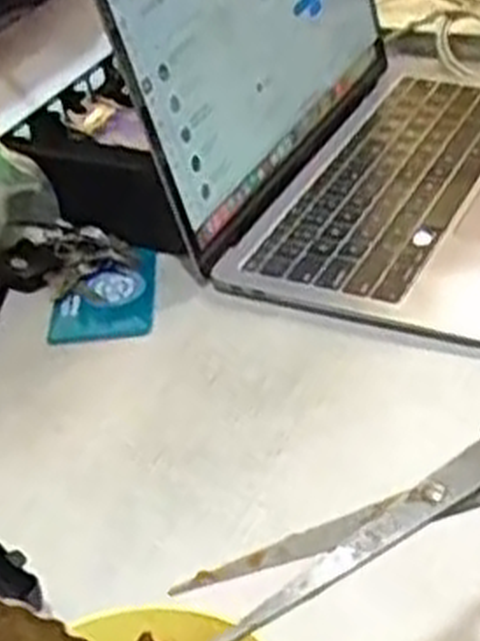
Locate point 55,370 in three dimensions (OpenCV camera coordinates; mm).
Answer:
(-104, 29, 603)

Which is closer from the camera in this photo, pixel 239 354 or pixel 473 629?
pixel 473 629

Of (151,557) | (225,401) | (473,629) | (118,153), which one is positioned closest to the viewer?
(473,629)

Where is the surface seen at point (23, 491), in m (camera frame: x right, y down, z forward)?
(-0.107, 0.086, 0.528)

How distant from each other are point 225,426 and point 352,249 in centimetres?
16.1

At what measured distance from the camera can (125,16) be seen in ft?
1.90

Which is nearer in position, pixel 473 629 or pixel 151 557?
pixel 473 629

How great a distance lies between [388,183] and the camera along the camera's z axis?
0.71 metres

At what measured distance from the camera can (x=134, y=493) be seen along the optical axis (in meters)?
0.52

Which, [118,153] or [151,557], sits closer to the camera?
[151,557]

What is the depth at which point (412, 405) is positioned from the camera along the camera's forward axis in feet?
1.77

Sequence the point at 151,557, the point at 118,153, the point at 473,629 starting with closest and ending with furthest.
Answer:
the point at 473,629 < the point at 151,557 < the point at 118,153

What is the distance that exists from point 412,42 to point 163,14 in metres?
0.33

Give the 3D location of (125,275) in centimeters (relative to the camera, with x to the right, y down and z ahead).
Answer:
(-7.0, -2.7, 66.2)

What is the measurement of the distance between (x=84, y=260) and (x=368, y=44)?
29.5 centimetres

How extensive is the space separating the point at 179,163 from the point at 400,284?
5.76 inches

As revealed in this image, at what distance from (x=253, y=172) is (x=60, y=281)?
142mm

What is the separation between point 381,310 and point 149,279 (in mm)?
149

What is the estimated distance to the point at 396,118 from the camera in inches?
30.69

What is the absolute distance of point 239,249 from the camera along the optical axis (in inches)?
25.95

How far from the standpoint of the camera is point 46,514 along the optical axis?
1.680 feet

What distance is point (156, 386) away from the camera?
585 millimetres

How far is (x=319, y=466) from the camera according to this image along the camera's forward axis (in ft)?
1.68
